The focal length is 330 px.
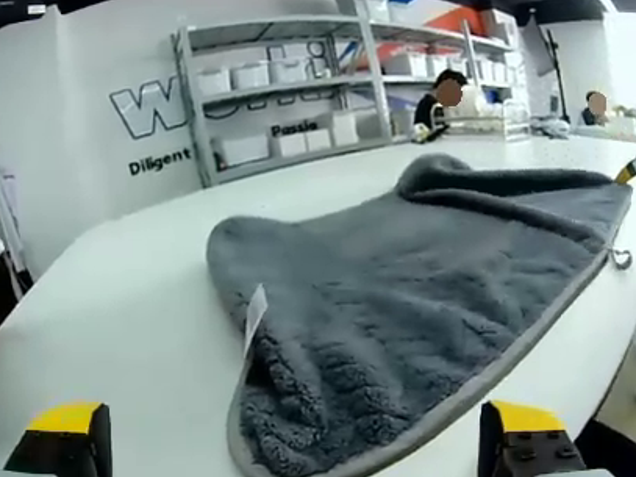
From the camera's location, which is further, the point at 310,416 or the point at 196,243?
the point at 196,243

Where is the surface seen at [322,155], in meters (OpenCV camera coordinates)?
(0.044, -0.679, 2.667)

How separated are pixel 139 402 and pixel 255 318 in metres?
0.100

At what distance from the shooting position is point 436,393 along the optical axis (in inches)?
5.36

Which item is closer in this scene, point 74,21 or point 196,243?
point 196,243

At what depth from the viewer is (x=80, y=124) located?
76.52 inches

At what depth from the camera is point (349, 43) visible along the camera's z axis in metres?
2.974

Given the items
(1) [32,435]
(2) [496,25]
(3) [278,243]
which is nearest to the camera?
(1) [32,435]

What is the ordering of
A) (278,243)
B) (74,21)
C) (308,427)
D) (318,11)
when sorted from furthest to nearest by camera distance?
(318,11) > (74,21) > (278,243) > (308,427)

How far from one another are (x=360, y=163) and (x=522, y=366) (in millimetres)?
923

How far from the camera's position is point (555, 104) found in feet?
5.577

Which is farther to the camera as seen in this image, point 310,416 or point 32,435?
point 310,416

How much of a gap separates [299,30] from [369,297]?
293.6 centimetres

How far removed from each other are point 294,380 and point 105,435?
8.7 centimetres

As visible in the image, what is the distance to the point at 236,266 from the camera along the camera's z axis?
300mm

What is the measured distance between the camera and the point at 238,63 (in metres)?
2.573

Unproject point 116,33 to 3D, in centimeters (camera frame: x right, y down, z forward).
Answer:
(-161.3, -175.3, 198.9)

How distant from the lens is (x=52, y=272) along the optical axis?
514 millimetres

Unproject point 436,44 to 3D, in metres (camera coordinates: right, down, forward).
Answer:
(1.494, -2.398, 3.406)

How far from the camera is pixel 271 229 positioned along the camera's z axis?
0.380 meters

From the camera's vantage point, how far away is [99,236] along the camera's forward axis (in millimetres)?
758

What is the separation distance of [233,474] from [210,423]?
0.129 feet

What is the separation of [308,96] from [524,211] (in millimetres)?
2926
